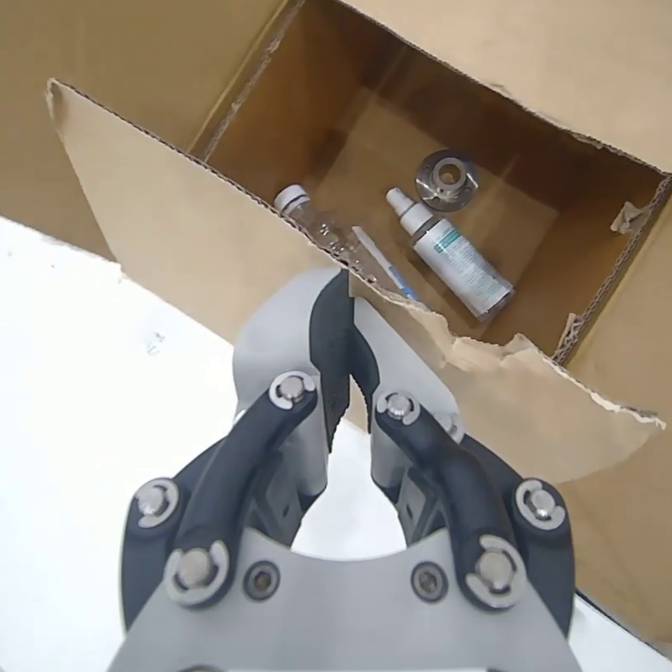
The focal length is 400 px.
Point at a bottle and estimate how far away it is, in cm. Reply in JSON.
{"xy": [438, 244], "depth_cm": 33.3}
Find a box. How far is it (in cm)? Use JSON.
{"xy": [449, 14], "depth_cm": 20.8}
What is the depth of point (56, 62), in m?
0.16
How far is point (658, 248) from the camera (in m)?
0.20
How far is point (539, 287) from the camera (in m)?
0.29
